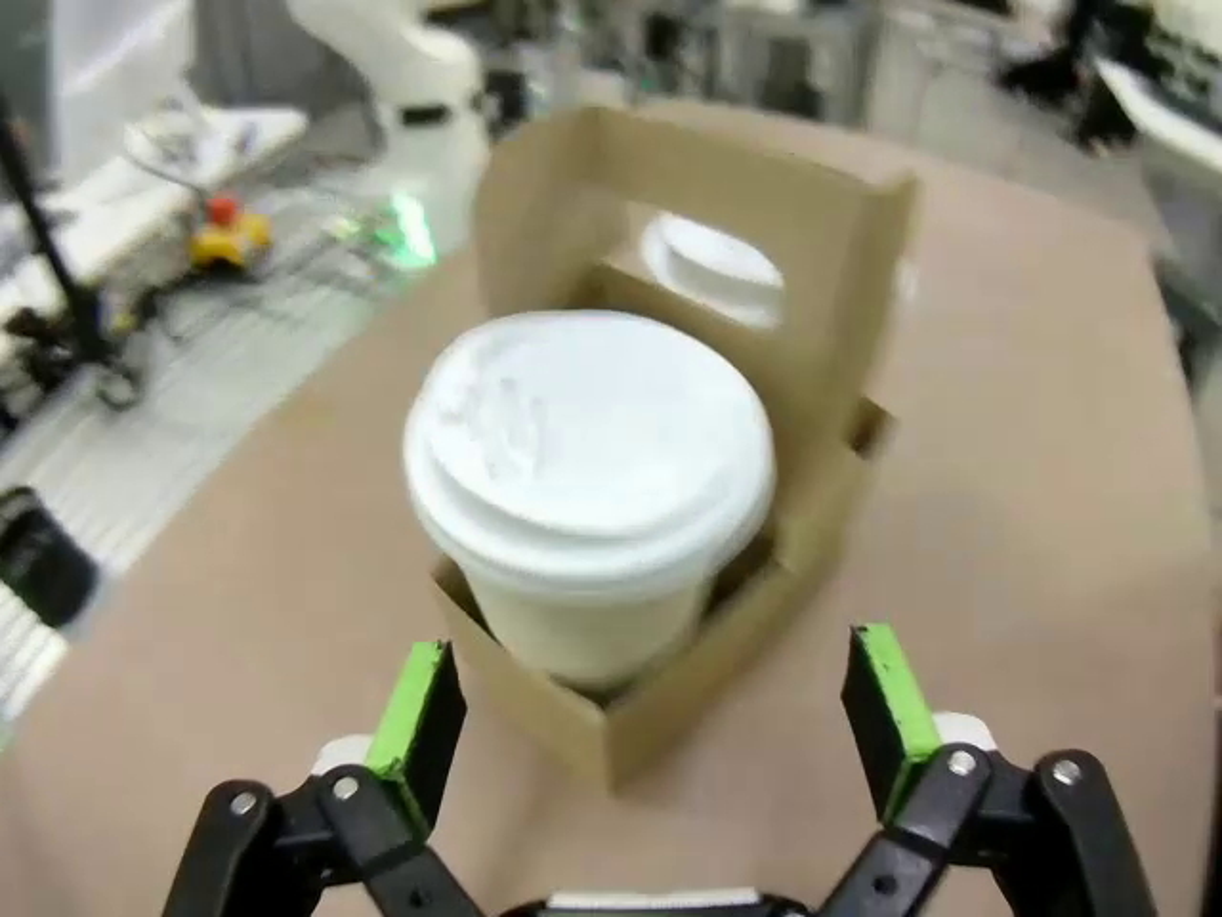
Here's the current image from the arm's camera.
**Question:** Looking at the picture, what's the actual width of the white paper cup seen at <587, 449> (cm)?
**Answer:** 8.1 centimeters.

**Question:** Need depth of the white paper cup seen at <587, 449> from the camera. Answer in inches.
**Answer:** 6.1 inches.

